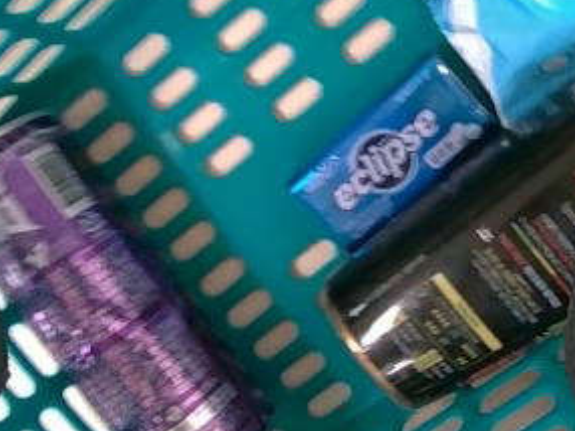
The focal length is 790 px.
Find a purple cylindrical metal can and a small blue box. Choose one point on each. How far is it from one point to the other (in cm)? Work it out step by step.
Purple cylindrical metal can: at (87, 286), depth ≈ 28.2 cm
Small blue box: at (423, 129), depth ≈ 29.5 cm
Gap in the image plane ≈ 13.5 cm
Depth gap = 29.5 - 28.2 = 1.3 cm
Straight-line distance = √(gap in the image plane² + depth gap²) = √(13.5² + 1.3²) = 13.6 cm
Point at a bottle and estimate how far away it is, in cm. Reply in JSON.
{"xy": [467, 282], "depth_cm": 26.3}
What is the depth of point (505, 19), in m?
0.273
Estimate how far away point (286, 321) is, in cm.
33.6
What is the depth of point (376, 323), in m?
0.271
